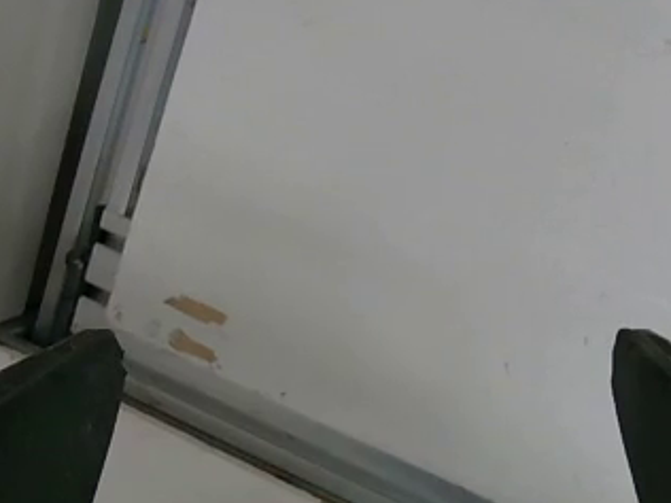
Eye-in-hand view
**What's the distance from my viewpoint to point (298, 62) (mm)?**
366 mm

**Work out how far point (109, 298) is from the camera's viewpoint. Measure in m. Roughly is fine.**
0.41 m

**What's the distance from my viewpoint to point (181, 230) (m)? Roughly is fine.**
0.40 m

